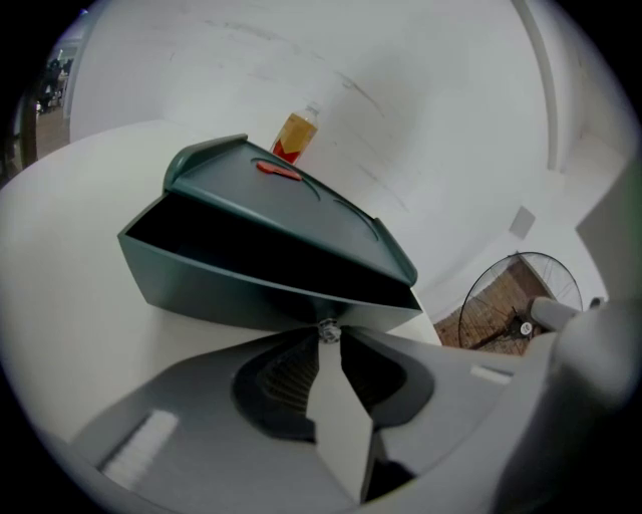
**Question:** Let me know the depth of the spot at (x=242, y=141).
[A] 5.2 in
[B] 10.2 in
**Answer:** [A]

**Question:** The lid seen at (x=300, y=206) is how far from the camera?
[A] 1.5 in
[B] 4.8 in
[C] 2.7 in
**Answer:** [B]

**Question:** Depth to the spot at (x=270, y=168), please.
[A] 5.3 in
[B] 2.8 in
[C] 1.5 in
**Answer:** [A]

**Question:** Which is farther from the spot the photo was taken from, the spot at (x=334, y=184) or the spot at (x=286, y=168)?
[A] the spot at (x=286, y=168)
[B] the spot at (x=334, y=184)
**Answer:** [B]

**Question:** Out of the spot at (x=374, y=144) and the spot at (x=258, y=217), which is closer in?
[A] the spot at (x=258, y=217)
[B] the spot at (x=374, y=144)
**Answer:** [A]

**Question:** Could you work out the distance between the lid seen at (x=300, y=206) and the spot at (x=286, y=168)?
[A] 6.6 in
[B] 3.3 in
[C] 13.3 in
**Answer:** [B]

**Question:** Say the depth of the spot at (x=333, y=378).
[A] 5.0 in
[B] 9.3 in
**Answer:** [A]

